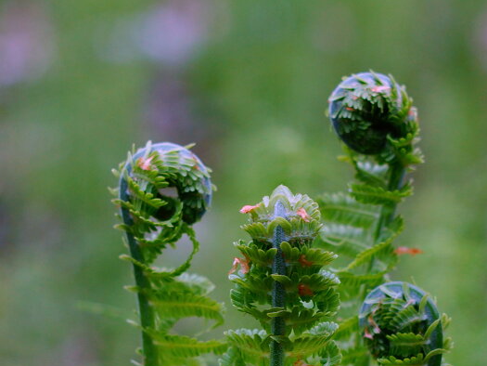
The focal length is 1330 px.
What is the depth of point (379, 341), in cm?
54.3
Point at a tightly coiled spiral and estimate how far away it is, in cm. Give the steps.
Location: (372, 112)
Opposite edges: (329, 98), (418, 129)
Size in pixels = sqrt((418 - 329)^2 + (129 - 98)^2) = 94 px
Real size ≈ 4.1 cm
Depth = focal length * real size / size in pixels = 1330 * 4.1 / 94 = 58.0 cm
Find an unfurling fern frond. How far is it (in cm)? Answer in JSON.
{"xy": [166, 354], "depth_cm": 58.2}
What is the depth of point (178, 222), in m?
0.552
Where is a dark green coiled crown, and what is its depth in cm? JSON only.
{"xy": [400, 326], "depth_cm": 53.5}
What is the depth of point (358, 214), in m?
0.632
